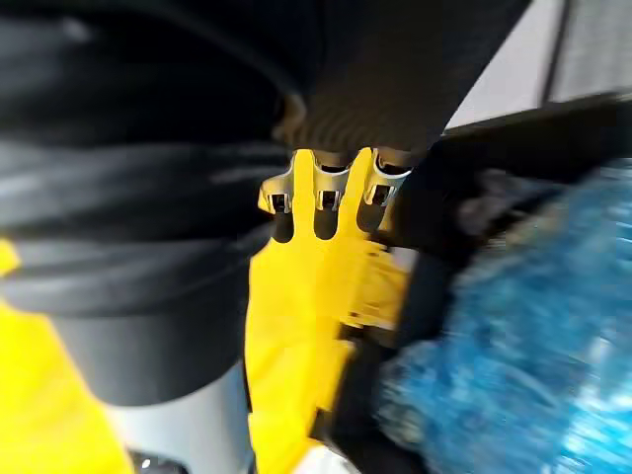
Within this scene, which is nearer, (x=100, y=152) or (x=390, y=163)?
(x=100, y=152)

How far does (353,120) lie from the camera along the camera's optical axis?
7.2 centimetres

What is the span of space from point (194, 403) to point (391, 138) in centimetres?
8.1

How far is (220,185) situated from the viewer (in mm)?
52

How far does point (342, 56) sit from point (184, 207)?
1.52 inches

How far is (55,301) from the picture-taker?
0.156 ft

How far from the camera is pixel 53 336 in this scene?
0.726 feet

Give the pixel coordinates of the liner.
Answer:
(513, 336)

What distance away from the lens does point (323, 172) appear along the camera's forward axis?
0.433 feet

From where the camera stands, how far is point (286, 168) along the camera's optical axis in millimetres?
68

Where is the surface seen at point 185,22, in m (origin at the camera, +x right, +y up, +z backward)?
(-0.015, 0.028, -0.036)

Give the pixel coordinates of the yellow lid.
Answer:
(295, 287)

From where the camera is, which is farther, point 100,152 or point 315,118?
point 315,118

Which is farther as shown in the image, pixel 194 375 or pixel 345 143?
pixel 345 143

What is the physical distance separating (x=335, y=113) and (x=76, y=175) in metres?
0.052

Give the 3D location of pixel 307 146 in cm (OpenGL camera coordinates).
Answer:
(0.0, 2.8, -8.0)

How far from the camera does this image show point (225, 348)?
0.065 m

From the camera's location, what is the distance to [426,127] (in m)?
0.077

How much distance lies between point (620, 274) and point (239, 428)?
227 millimetres
